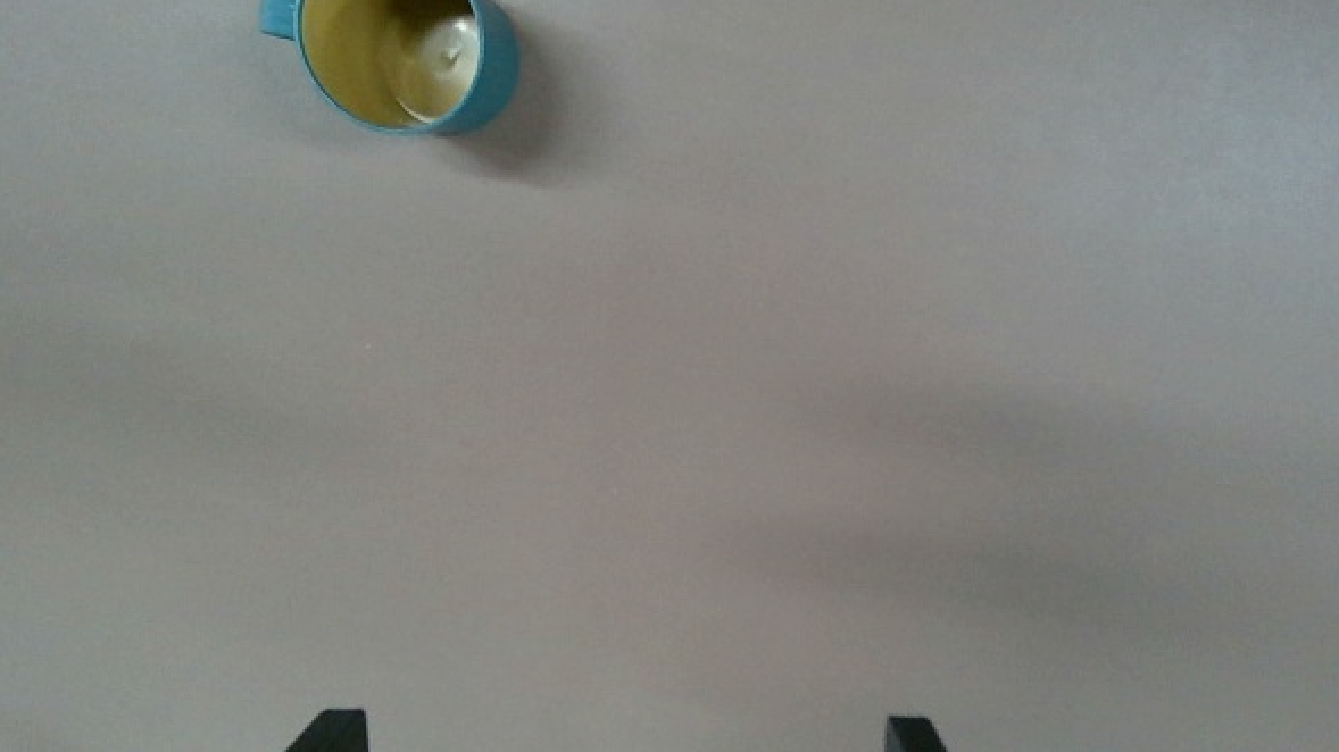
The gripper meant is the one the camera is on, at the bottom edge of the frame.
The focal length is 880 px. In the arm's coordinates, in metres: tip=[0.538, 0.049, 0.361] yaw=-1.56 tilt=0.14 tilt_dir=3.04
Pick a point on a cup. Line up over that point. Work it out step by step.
Cup: pixel (401, 32)
Where the gripper would land: (677, 357)
Offset right in the picture ~ -0.146 m
Offset up in the picture ~ 0.179 m
Picture right, in the arm's axes = (cos(yaw), sin(yaw)) = (cos(-1.56), sin(-1.56)) = (0.011, -1.000)
Picture up, in the arm's axes = (-sin(yaw), cos(yaw)) = (1.000, 0.011)
Move = offset right * picture right + offset up * picture up = -0.146 * (0.011, -1.000) + 0.179 * (1.000, 0.011) = (0.177, 0.148) m
Goal = tip + move = (0.538, 0.049) + (0.177, 0.148) = (0.715, 0.197) m
Distance to move = sqrt(0.177**2 + 0.148**2) = 0.231 m
Lined up to begin with (within 0.02 m)? 0.231 >= 0.02, so no
